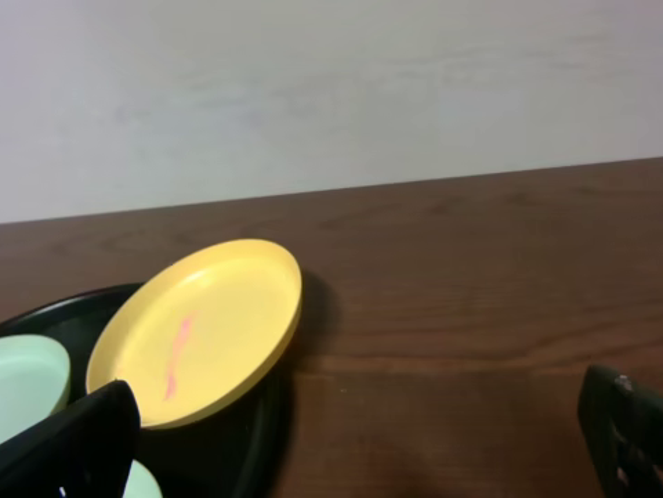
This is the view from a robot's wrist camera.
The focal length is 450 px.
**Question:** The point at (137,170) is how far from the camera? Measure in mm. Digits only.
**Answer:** 660

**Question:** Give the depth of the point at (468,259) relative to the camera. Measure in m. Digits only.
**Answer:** 0.431

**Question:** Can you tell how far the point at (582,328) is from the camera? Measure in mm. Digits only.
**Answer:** 327

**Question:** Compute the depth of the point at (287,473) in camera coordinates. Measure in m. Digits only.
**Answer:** 0.272

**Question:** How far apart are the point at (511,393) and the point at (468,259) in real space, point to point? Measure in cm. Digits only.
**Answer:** 16.5

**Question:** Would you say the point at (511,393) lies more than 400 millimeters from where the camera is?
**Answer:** nope

